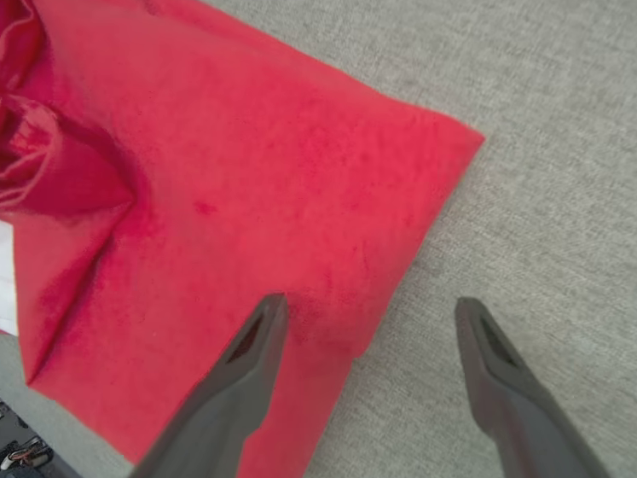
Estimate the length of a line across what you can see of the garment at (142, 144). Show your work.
Physical span ≈ 15.4 cm
Edge pixels: (25, 374), (212, 8)
Span in the image = √((212 − 25)² + (374 − 8)²) = 411 px
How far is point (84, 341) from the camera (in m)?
0.16
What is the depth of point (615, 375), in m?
0.12
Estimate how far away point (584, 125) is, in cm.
12.4
